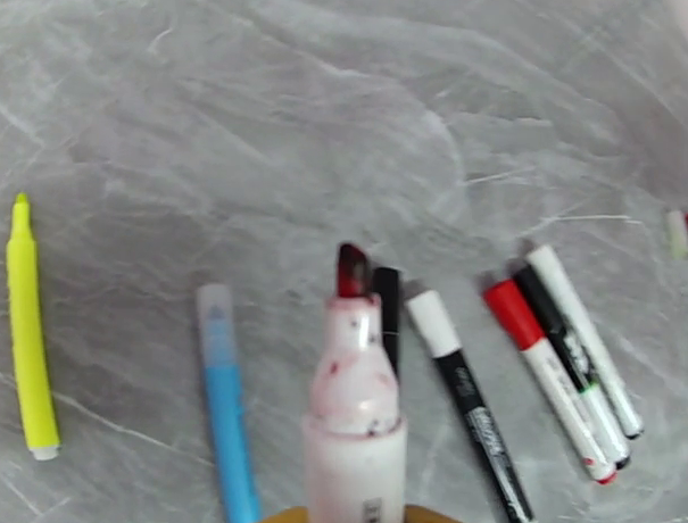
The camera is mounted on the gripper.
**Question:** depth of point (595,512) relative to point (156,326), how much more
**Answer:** 0.038 m

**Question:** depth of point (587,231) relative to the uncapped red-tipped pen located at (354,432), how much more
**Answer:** 0.235 m

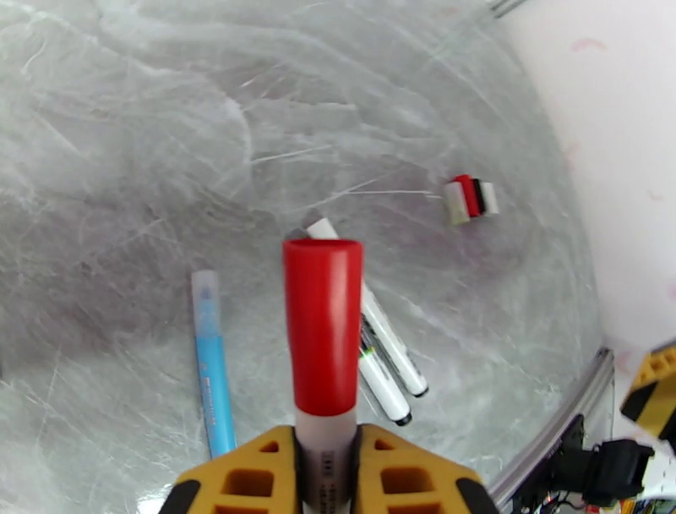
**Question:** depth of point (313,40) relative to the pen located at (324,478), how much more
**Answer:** 0.182 m

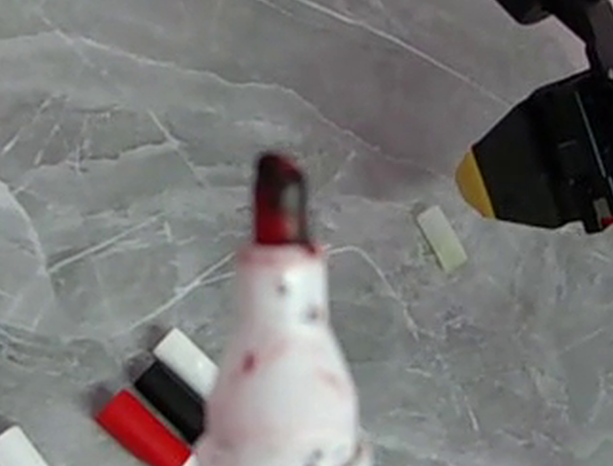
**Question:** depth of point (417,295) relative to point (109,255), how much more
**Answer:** 0.088 m

